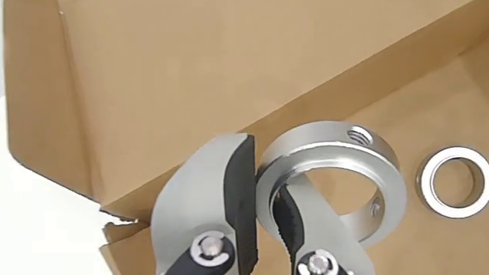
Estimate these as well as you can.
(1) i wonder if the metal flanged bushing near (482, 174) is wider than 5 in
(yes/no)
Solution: No.
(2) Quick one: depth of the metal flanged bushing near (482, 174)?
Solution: I'd say 252 mm.
